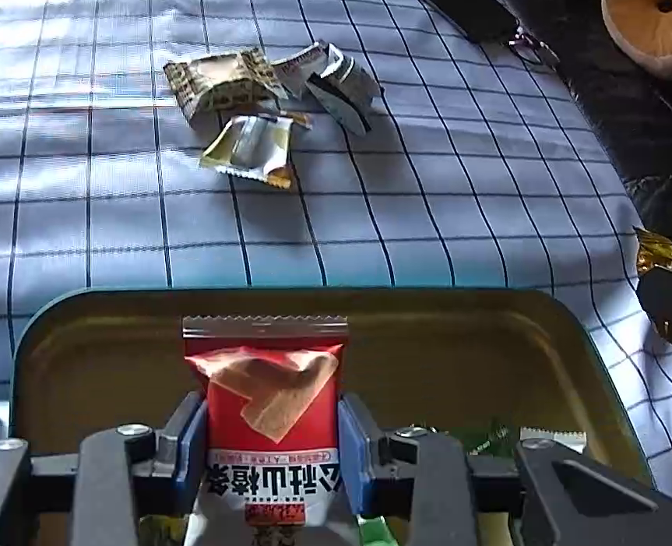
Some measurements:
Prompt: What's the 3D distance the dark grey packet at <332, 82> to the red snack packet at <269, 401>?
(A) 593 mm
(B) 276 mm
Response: B

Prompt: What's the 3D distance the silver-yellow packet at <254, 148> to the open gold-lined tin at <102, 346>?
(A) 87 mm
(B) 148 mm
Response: B

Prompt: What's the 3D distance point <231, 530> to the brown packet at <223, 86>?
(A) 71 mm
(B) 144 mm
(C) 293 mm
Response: C

